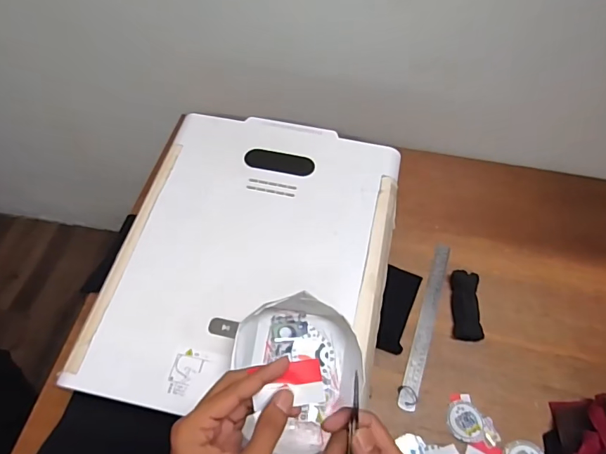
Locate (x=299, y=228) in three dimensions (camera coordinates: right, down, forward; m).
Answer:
(-0.005, 0.002, 0.704)

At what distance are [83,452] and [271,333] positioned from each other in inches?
13.19

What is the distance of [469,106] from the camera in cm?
103.4

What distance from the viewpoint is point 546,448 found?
2.255ft

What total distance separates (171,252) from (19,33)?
1.751 m

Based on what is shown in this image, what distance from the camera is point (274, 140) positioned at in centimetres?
79.9

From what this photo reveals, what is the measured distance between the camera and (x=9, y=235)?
1.826 meters

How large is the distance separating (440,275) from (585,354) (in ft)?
0.909

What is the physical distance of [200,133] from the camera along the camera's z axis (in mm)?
796

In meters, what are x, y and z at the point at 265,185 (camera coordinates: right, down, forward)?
(-0.063, -0.069, 0.744)

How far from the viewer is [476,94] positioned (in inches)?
39.89

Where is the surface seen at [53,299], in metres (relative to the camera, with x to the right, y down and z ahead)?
(-0.977, 0.282, 1.728)

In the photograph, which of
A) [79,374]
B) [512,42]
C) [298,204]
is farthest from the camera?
[512,42]

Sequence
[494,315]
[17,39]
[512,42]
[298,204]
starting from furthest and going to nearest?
[17,39] > [512,42] > [494,315] > [298,204]

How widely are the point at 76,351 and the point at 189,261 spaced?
0.634 feet

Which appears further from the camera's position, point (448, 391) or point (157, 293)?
point (448, 391)

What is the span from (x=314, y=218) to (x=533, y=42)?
1.965 feet

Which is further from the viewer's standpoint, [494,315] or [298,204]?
[494,315]

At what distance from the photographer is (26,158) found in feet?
6.659

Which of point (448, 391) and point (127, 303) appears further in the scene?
point (448, 391)

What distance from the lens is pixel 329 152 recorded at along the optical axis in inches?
30.83

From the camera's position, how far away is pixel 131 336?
2.000ft

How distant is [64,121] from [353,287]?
190.0 cm
